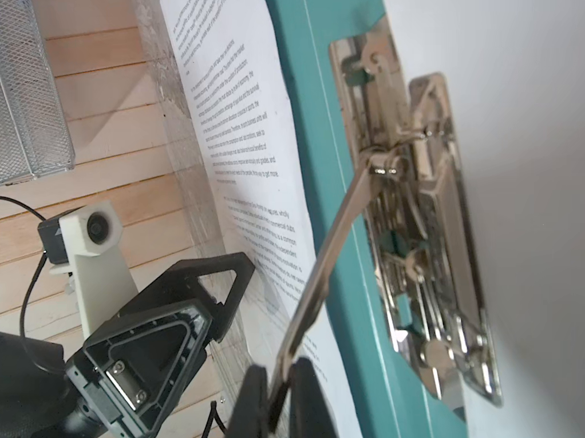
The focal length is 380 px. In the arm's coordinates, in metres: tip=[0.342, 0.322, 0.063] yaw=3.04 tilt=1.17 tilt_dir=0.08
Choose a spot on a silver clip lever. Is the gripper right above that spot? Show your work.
Silver clip lever: at (332, 245)
Going straight down, the gripper lands at: (399, 320)
Offset right in the image ~ -0.013 m
Offset up in the image ~ 0.023 m
Image right, in the arm's axes = (cos(yaw), sin(yaw)) = (cos(3.04), sin(3.04)) = (-0.995, 0.101)
Image up, in the arm's axes = (-sin(yaw), cos(yaw)) = (-0.101, -0.995)
Move = offset right * image right + offset up * image up = -0.013 * (-0.995, 0.101) + 0.023 * (-0.101, -0.995) = (0.011, -0.024) m
Target = tip + move = (0.342, 0.322) + (0.011, -0.024) = (0.353, 0.298) m
Distance to move = sqrt(0.011**2 + (-0.024)**2) = 0.026 m
Lined up (within 0.02 m)? 0.026 >= 0.02, so no
